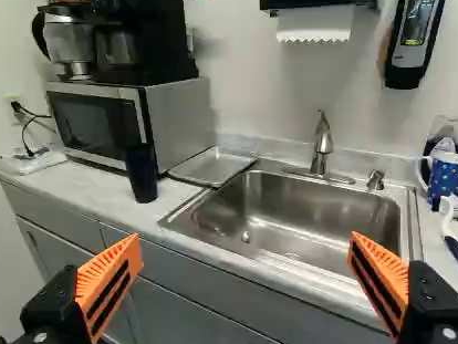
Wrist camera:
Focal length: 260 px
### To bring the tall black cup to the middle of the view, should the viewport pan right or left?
left

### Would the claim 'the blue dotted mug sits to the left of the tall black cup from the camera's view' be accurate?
no

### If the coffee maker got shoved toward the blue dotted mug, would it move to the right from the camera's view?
yes

